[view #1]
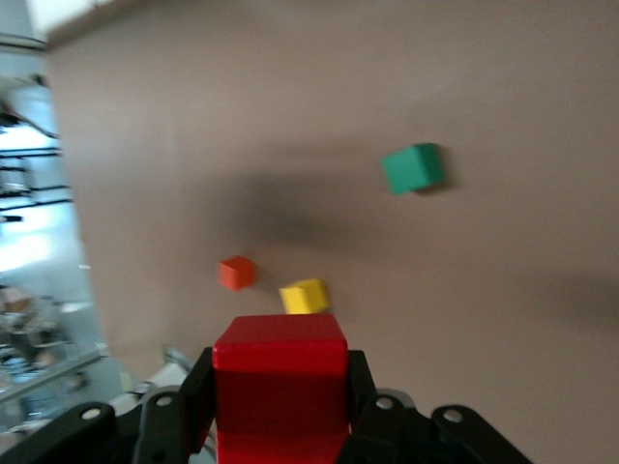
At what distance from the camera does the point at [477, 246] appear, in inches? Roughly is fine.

Roughly 18 inches.

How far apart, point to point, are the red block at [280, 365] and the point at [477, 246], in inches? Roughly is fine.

Roughly 15 inches in a straight line.

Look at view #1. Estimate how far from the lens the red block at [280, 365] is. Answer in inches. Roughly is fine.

I'd say 6 inches.

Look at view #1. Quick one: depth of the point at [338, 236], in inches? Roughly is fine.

Roughly 24 inches from the viewpoint.

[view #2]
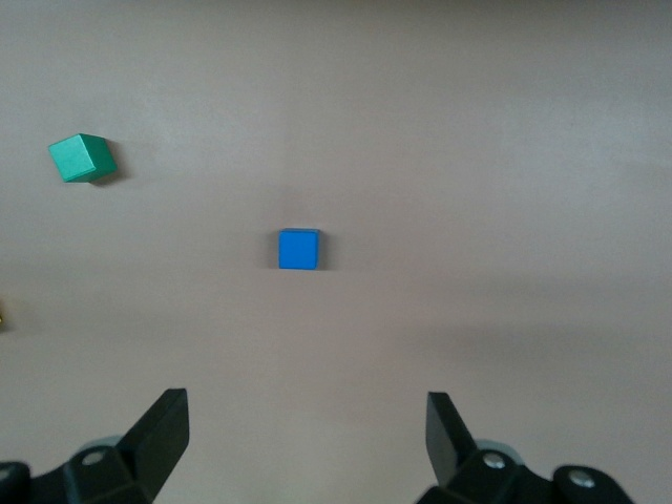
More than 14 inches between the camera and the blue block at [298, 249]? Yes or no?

Yes

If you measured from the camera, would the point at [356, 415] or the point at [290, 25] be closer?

The point at [290, 25] is closest.

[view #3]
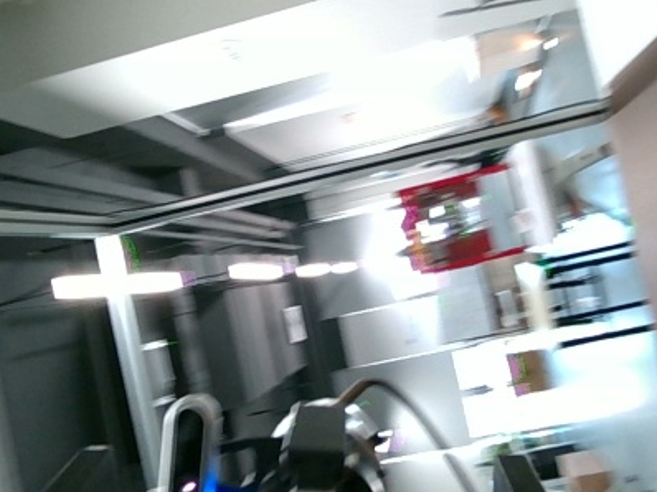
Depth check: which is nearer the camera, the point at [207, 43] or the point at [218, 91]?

Going with the point at [207, 43].

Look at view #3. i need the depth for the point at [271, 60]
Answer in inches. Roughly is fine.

About 123 inches.

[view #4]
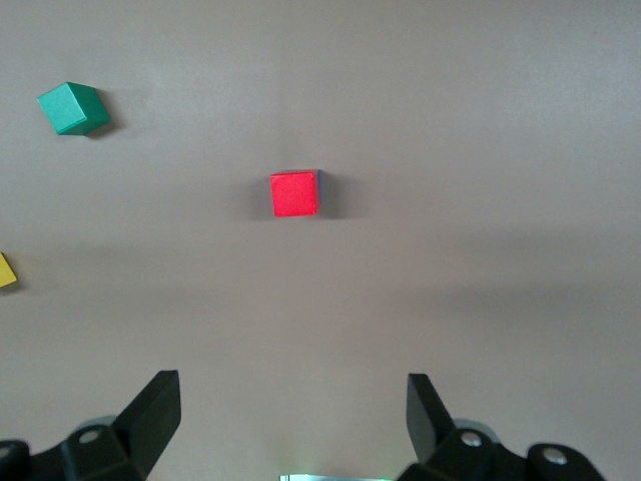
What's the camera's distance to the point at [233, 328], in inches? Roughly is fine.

Roughly 23 inches.

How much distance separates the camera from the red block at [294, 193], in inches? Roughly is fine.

Depth: 18 inches.

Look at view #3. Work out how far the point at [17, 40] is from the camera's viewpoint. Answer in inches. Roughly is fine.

Somewhere near 116 inches.

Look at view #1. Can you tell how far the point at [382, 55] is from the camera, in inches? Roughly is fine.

It's roughly 19 inches from the lens.

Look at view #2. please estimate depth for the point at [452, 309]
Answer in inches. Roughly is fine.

Looks like 23 inches.

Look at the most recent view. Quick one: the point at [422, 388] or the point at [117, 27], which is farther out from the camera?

The point at [117, 27] is the farther one.

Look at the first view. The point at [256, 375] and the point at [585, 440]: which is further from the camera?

The more distant is the point at [585, 440].

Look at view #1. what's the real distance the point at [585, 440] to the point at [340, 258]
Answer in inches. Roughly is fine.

15 inches or so.

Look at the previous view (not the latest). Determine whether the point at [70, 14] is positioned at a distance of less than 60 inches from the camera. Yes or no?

No

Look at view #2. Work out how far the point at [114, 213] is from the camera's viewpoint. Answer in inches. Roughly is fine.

That's 23 inches.

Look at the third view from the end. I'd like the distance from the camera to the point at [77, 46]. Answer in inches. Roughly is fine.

It's roughly 21 inches from the lens.

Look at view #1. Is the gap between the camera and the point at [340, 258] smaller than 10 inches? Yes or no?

No

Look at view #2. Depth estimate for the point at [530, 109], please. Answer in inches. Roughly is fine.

About 21 inches from the camera.

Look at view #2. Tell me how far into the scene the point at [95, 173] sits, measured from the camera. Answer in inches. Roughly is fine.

21 inches from the camera.

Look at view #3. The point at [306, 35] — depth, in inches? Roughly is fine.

115 inches.

